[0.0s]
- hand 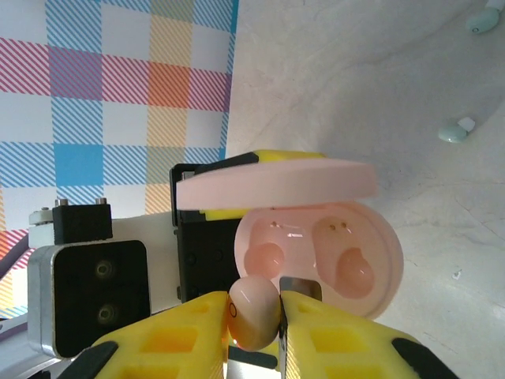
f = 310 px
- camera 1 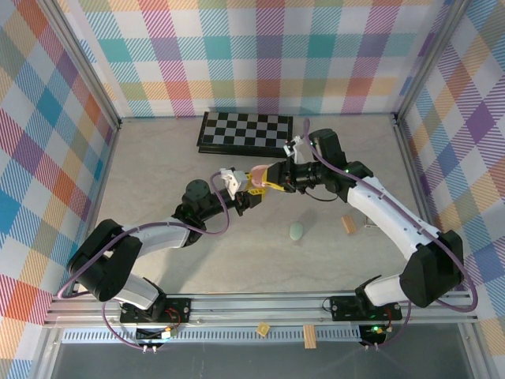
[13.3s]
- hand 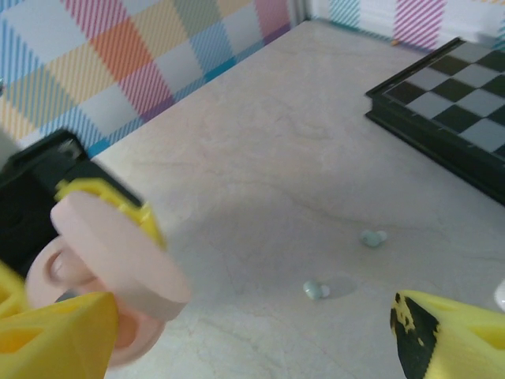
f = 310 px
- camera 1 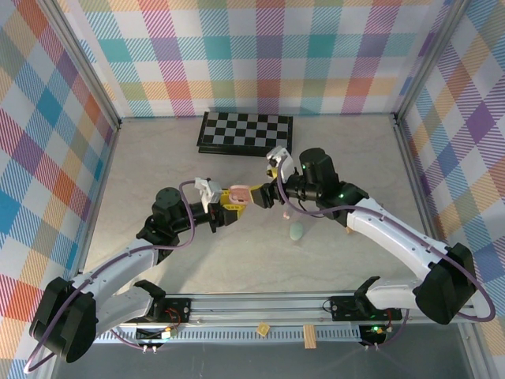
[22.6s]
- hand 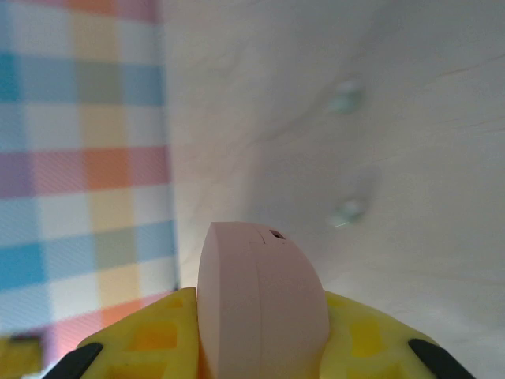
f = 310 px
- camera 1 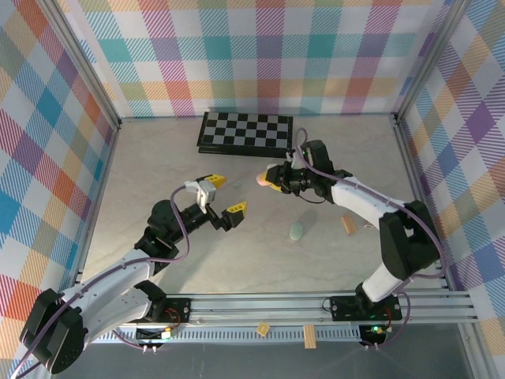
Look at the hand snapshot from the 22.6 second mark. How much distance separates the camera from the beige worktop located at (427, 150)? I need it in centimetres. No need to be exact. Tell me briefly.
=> Depth: 19 centimetres.
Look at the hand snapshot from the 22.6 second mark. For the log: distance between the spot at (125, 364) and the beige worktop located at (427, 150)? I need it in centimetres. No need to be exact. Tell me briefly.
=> I'd say 20 centimetres.
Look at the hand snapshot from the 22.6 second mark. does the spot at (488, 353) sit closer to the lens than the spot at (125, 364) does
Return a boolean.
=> false
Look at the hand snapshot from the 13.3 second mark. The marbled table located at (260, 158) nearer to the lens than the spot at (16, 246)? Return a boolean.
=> false
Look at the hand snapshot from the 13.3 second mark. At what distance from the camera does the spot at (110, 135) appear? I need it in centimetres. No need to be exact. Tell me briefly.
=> 67 centimetres, roughly.
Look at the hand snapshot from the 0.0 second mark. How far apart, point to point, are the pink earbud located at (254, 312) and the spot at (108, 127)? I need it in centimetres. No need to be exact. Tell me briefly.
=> Best guess: 64 centimetres.
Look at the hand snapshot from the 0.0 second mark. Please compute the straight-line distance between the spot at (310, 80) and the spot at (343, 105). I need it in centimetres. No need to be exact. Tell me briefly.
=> Around 8 centimetres, point to point.
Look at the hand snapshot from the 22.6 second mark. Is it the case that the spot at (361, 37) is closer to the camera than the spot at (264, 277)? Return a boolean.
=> false
